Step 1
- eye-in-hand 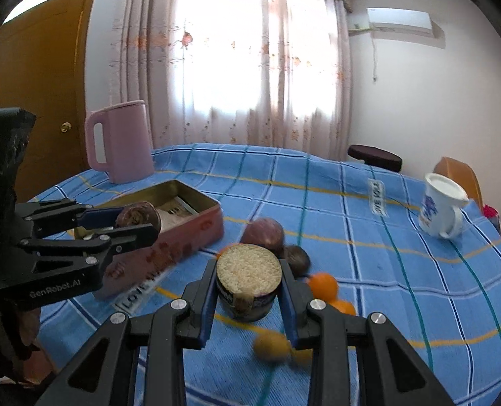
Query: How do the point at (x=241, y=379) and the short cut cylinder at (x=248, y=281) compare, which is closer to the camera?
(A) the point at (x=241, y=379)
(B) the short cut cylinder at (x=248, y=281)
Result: (B)
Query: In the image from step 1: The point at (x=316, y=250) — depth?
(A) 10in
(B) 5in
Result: (A)
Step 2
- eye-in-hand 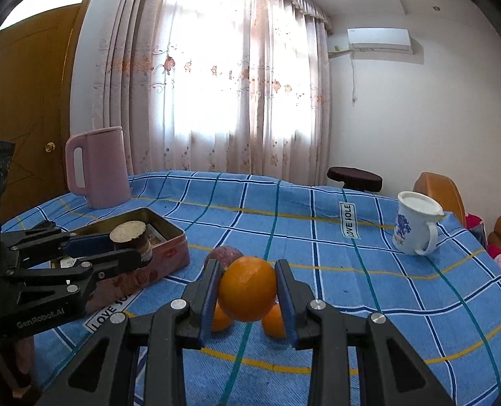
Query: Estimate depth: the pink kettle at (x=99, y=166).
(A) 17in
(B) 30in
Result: (A)
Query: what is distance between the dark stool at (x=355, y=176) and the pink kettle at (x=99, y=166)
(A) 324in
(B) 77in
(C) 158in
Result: (B)
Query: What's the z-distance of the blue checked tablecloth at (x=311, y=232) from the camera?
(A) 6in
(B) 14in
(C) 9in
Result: (B)
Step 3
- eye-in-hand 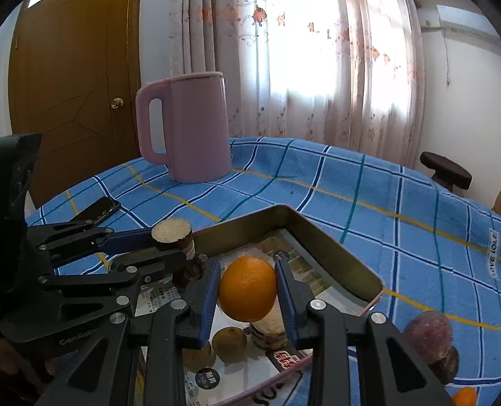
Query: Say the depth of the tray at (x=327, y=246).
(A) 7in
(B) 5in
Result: (A)
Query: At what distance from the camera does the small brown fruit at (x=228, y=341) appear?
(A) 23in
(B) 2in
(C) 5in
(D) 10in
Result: (C)
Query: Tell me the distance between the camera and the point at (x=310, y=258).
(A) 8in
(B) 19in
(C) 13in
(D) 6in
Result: (A)
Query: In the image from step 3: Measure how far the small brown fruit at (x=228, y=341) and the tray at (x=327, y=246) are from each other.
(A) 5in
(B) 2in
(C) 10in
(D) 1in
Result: (A)
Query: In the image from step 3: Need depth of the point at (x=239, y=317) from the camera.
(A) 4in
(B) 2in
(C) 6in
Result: (A)
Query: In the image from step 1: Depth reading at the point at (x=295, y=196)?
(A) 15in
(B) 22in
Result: (A)
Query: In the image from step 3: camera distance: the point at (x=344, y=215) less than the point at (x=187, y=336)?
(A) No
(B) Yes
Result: (A)
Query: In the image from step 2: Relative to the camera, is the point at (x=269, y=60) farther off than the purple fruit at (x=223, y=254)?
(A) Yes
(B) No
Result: (A)
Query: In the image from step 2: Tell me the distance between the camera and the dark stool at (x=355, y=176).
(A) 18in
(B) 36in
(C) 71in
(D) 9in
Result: (C)
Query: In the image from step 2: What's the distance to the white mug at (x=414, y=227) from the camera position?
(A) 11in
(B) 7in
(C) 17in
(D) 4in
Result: (A)
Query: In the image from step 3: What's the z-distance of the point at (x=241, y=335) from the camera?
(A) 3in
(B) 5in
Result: (B)
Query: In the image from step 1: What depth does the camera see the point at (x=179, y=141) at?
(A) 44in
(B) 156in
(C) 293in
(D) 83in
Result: (A)
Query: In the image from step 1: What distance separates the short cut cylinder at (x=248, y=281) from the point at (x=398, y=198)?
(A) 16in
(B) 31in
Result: (A)
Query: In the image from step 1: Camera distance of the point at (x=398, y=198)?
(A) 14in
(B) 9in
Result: (A)
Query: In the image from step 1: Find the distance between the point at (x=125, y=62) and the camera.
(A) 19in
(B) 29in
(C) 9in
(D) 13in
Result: (B)
